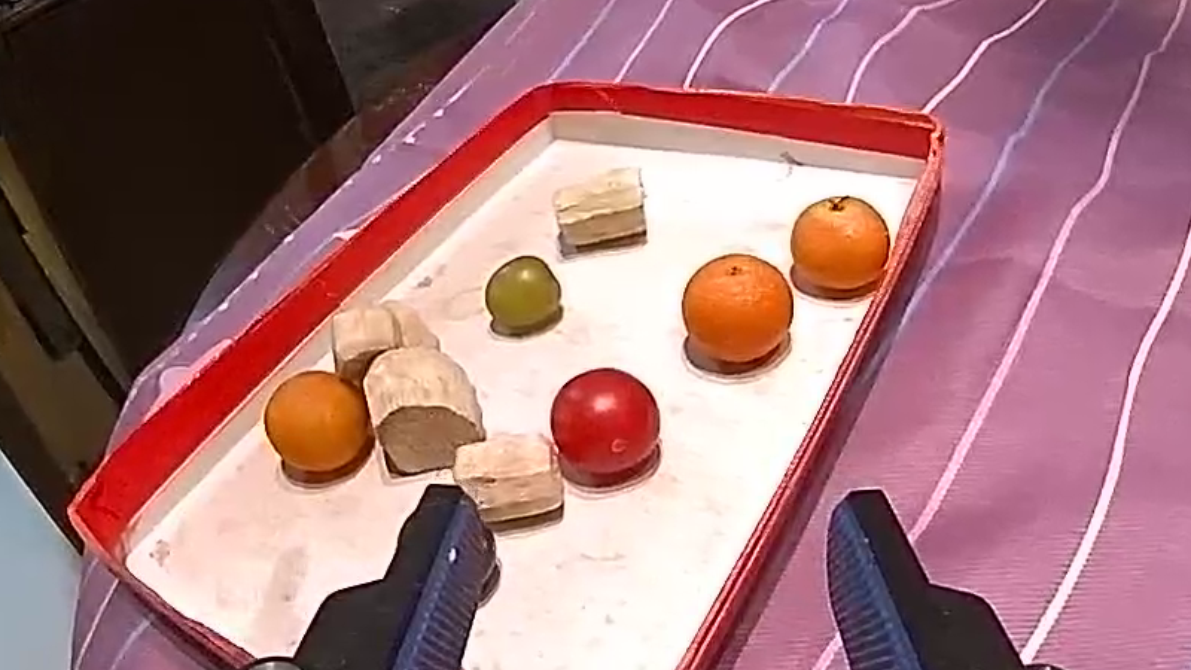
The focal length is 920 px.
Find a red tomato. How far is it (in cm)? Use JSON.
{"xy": [608, 425], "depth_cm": 25.5}
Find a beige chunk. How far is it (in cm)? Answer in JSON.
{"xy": [419, 398], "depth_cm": 26.6}
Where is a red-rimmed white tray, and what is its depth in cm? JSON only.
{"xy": [600, 633], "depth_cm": 22.4}
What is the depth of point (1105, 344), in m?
0.27
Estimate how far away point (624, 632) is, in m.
0.22
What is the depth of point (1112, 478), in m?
0.23
